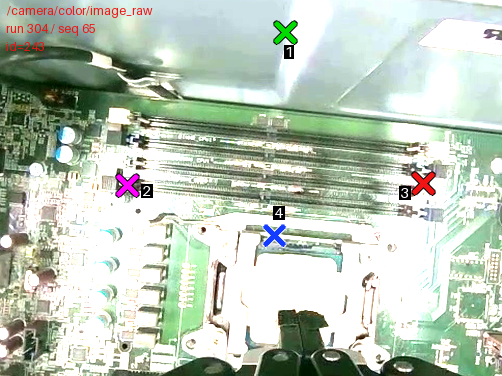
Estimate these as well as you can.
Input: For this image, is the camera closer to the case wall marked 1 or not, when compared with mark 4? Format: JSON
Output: {"answer": true}
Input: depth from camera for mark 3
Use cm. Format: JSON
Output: {"answer_cm": 19.2}
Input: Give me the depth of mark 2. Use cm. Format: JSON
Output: {"answer_cm": 19.1}
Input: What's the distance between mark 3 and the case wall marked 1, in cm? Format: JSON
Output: {"answer_cm": 11.7}
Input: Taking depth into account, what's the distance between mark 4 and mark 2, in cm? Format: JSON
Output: {"answer_cm": 7.2}
